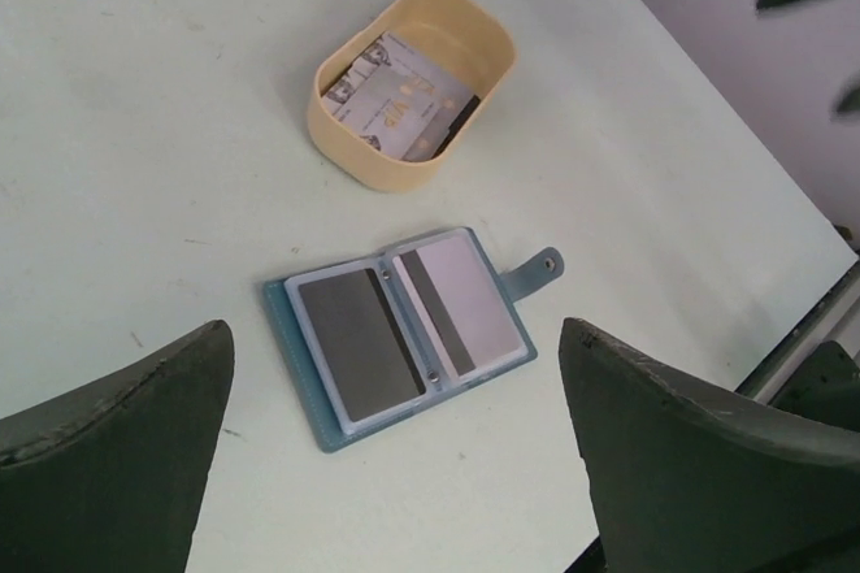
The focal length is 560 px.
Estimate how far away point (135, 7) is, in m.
0.39
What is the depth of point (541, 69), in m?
0.52
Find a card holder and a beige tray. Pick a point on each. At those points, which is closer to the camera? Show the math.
Card holder: at (396, 322), depth ≈ 34.3 cm
Beige tray: at (431, 17), depth ≈ 46.5 cm
Depths: 34.3 < 46.5
Closer to the camera: card holder
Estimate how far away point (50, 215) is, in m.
0.31
